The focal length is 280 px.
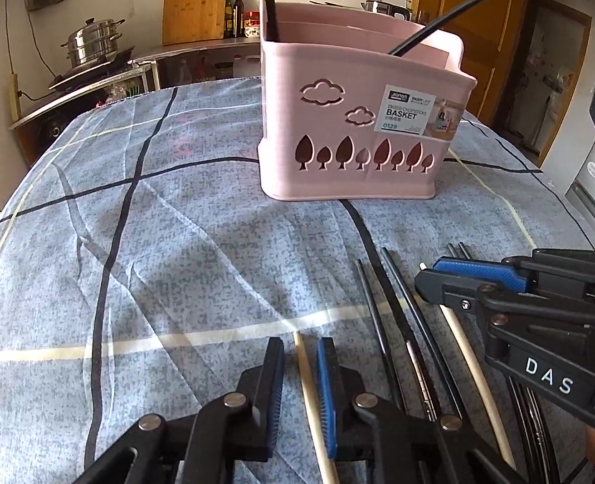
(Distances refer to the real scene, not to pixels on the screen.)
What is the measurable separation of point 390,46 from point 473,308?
0.603 ft

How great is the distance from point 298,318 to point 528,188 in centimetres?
34.0

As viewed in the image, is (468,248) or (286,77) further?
(468,248)

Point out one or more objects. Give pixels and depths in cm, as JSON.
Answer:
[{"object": "pink chopstick basket", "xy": [361, 112], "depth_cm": 16.0}, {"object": "pale wooden chopstick", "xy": [310, 398], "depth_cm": 10.6}, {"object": "tabletop", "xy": [75, 244], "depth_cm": 15.7}]

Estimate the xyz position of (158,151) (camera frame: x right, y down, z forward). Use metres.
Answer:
(-0.135, -0.092, 0.240)

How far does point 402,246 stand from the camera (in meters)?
0.172

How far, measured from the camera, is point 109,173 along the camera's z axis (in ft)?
0.715

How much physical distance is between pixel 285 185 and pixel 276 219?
0.031 metres

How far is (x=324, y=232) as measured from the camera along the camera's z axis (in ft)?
0.575

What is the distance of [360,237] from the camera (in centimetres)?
17.4

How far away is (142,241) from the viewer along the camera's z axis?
161mm

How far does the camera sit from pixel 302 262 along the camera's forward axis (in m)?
0.156

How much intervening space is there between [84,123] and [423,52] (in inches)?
18.91

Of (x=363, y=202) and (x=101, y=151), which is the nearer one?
(x=363, y=202)

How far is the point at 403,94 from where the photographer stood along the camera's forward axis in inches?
5.93

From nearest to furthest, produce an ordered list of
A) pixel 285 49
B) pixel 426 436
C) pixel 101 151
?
pixel 426 436 < pixel 285 49 < pixel 101 151

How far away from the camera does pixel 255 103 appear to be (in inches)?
13.03

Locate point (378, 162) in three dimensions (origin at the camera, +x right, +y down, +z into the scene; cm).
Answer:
(5.8, -5.9, 19.2)
